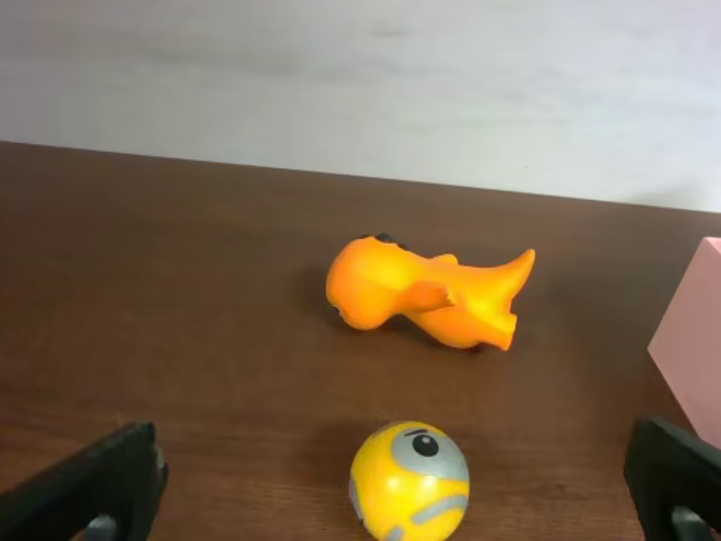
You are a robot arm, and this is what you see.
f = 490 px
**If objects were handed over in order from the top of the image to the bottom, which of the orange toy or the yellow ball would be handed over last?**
the yellow ball

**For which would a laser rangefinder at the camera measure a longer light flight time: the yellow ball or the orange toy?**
the orange toy

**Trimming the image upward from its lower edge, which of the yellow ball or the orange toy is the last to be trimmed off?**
the orange toy

